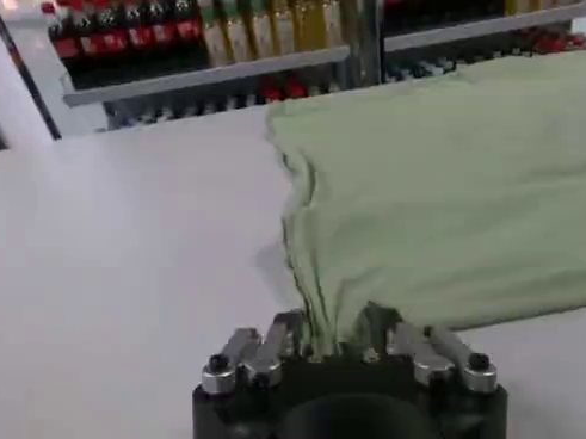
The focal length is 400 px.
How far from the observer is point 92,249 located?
0.989 feet

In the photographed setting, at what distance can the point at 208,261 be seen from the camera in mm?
268

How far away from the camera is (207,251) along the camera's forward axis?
0.277 m

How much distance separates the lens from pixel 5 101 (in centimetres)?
182.2

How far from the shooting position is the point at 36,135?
6.294 feet

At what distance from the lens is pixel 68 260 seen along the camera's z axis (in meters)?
0.295

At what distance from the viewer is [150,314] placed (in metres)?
0.238

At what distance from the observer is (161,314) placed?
0.237 metres

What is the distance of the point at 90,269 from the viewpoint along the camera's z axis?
28.3 cm
